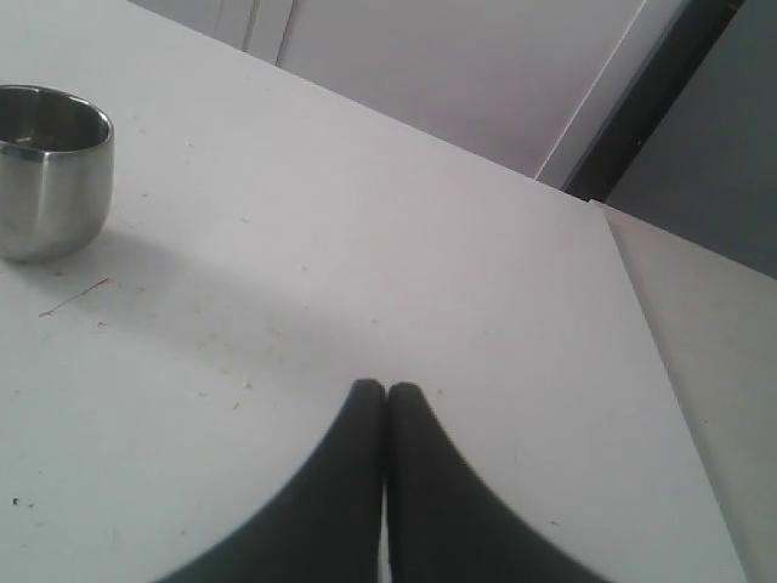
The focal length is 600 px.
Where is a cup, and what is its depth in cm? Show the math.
Position in the image: (49, 170)
Edge pixels: (57, 90), (57, 256)
Span in the image = 256 - 90 = 166 px
Real span ≈ 9.2 cm
Distance from the camera = focal length × real span / span in the image = 600 × 9.2 / 166 = 33.3 cm
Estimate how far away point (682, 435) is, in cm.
43.9
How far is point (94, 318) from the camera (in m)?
0.335
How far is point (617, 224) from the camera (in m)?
0.739
